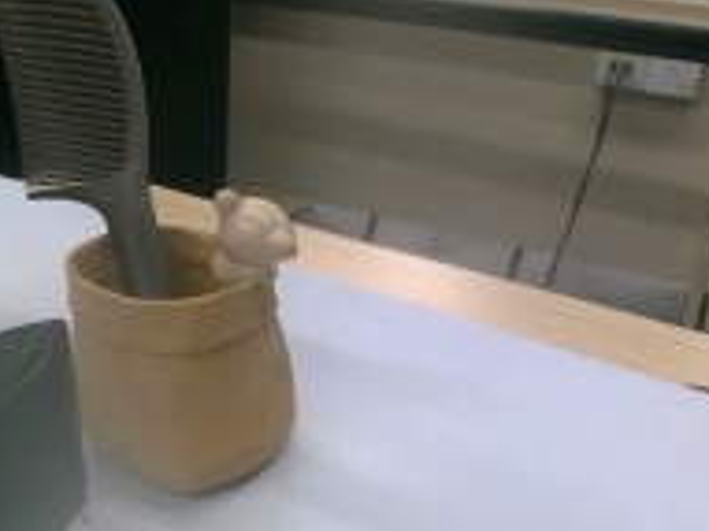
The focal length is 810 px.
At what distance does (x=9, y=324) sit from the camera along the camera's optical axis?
409mm

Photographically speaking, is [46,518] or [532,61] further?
[532,61]

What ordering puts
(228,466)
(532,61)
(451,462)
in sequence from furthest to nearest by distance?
1. (532,61)
2. (451,462)
3. (228,466)

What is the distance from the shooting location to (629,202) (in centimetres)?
146.6

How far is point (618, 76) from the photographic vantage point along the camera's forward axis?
1373 mm

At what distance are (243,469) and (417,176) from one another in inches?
56.27

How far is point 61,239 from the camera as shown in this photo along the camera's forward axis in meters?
0.505

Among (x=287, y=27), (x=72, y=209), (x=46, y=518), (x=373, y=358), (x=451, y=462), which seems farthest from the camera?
(x=287, y=27)

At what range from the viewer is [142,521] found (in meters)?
0.283

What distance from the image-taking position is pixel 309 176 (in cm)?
184.3

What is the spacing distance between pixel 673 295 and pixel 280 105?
949 mm

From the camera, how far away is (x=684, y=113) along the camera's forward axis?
1.360m

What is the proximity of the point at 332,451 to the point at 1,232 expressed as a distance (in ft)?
0.993

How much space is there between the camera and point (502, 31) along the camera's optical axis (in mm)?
1089

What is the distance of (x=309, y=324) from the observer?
41.5 centimetres

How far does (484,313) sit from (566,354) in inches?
3.49

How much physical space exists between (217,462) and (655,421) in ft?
0.613

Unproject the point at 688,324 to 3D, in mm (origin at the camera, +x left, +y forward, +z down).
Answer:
(-632, 1491, 113)

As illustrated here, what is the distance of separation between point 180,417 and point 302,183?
1596 millimetres

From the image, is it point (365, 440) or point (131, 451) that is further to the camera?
point (365, 440)

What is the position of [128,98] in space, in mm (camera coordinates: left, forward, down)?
(91, 331, -67)

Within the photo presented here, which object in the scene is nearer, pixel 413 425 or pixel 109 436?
pixel 109 436

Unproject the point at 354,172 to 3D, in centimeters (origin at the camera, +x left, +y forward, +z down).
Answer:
(-0.2, 177.0, -20.1)
